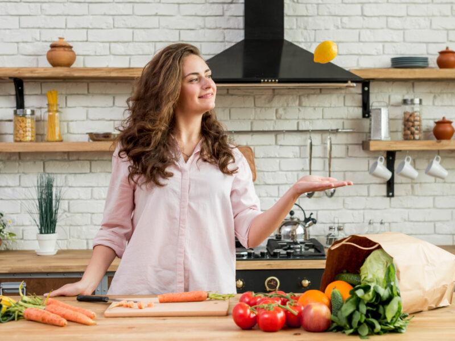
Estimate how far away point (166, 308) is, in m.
1.417
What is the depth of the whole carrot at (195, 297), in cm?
151.0
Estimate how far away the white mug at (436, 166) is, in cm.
326.0
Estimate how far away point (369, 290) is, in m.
1.229
